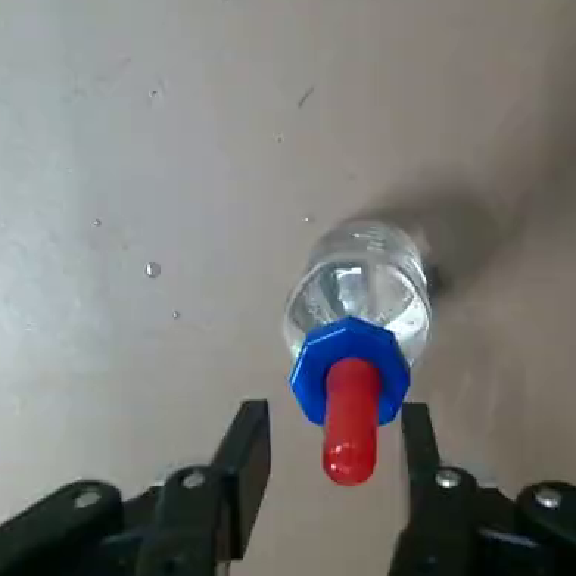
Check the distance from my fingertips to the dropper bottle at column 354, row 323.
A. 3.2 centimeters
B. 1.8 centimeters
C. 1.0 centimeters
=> A. 3.2 centimeters
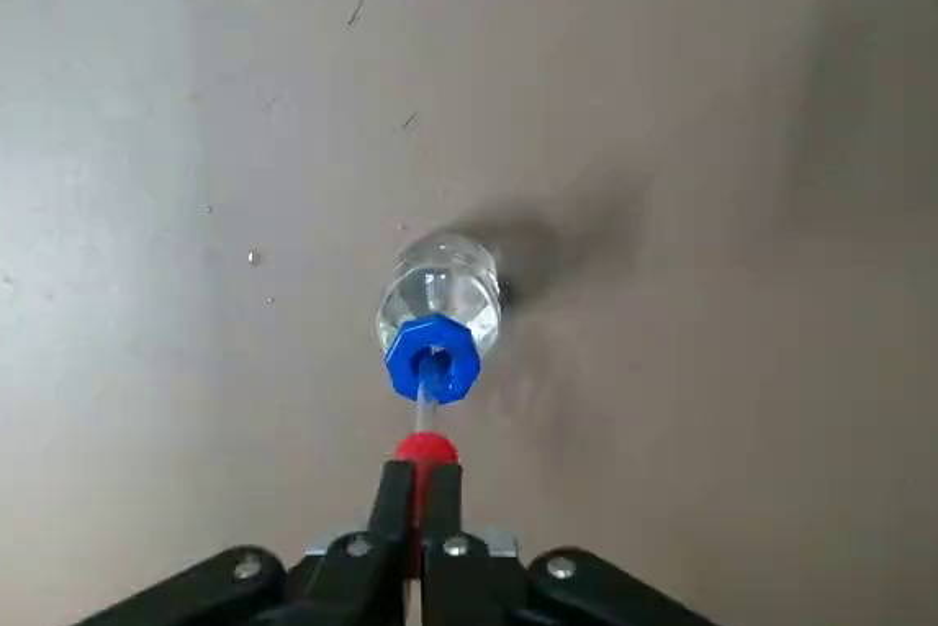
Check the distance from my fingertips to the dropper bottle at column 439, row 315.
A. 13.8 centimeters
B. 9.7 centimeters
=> B. 9.7 centimeters
